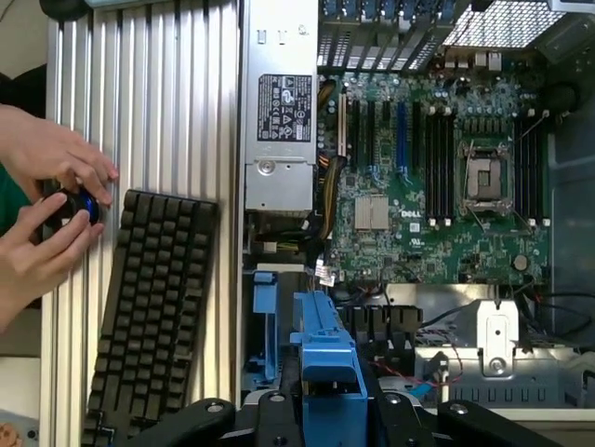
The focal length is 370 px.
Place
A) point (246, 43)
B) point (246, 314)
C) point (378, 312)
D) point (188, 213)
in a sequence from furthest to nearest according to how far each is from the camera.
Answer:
1. point (188, 213)
2. point (378, 312)
3. point (246, 314)
4. point (246, 43)

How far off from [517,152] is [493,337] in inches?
10.11

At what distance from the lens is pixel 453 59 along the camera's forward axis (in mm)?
485

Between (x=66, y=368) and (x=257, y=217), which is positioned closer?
(x=257, y=217)

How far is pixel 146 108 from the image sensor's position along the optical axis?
0.506m

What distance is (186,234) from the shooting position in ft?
1.533

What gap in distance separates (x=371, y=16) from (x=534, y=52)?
25.1 cm

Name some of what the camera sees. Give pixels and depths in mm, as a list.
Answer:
- blue carrier (327, 358): 111 mm
- keyboard (150, 308): 467 mm
- motherboard (437, 168): 494 mm

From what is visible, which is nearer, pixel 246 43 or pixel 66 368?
pixel 246 43

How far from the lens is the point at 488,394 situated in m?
0.409

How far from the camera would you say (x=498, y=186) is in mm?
496

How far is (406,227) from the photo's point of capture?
49.1cm

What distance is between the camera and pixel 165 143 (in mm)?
504

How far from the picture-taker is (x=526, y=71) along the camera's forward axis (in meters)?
0.503

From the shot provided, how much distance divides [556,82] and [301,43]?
0.372 metres

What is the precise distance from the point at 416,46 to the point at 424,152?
0.133 m

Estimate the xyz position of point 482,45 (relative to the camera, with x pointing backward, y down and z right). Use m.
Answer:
(-0.459, -0.231, 0.236)

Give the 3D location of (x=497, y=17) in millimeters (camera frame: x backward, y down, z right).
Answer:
(-396, -230, 220)
